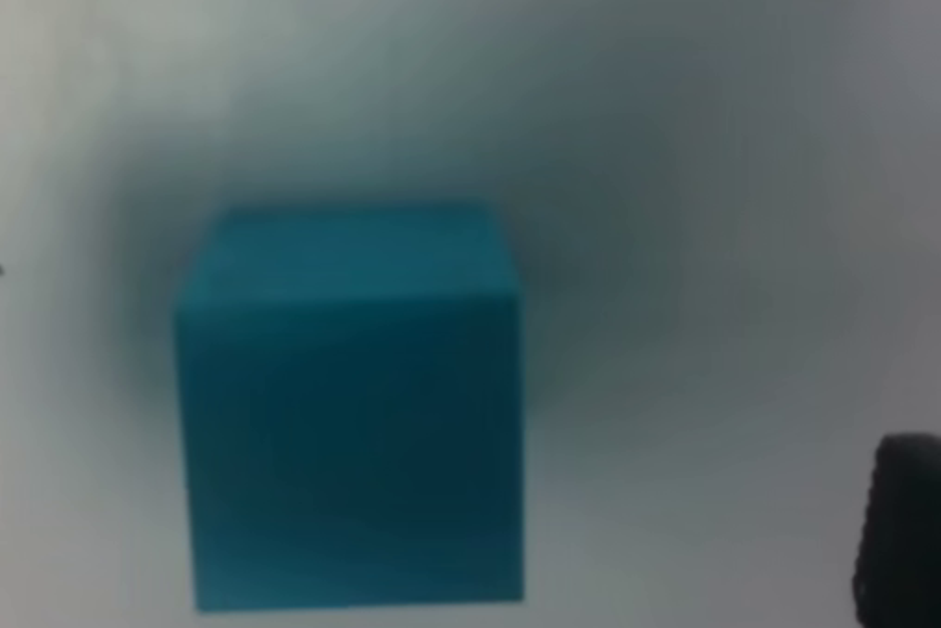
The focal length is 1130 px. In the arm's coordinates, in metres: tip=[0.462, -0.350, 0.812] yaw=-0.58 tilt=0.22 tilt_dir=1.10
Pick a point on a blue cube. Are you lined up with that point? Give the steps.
Blue cube: at (352, 406)
Spot straight below the gripper: (373, 477)
Error right in the image ≈ -0.002 m
Error up in the image ≈ 0.008 m
Image right, in the arm's axes = (cos(yaw), sin(yaw)) = (cos(-0.58), sin(-0.58)) = (0.836, -0.548)
Image up, in the arm's axes = (-sin(yaw), cos(yaw)) = (0.548, 0.836)
Move = error right × image right + error up × image up = -0.002 × (0.836, -0.548) + 0.008 × (0.548, 0.836) = (0.003, 0.008) m
Target = tip + move = (0.462, -0.350) + (0.003, 0.008) = (0.465, -0.342) m
Distance to move = √(0.003² + 0.008²) = 0.009 m
Lined up (within 0.02 m)? 0.009 < 0.02, so yes
